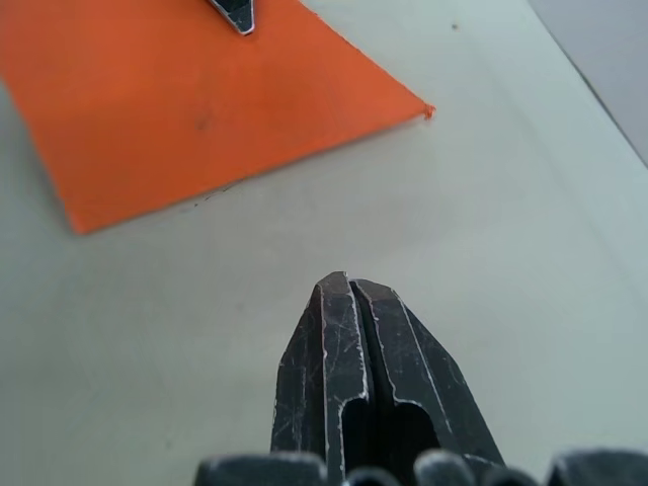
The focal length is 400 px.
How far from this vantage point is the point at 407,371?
0.204 feet

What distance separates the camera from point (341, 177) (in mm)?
154

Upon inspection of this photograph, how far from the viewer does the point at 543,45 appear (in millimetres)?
221

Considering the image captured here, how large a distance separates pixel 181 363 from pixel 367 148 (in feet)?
0.342

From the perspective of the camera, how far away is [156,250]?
128mm

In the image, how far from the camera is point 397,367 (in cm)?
6.3

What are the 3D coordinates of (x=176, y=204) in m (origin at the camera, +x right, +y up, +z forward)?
(-0.050, 0.012, 0.133)

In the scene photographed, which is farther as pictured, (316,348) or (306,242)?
(306,242)

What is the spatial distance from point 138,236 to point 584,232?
186mm

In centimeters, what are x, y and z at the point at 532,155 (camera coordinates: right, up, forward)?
(9.8, 4.0, 18.7)

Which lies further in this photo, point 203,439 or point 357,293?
point 203,439

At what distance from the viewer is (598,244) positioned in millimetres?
180

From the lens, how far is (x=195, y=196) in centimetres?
13.6

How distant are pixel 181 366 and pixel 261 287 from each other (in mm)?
34

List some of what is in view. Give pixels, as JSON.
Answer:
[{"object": "wedge", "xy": [239, 12]}]

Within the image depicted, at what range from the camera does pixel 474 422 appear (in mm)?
58

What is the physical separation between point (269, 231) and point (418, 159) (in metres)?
0.071

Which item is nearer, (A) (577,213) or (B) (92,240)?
(B) (92,240)
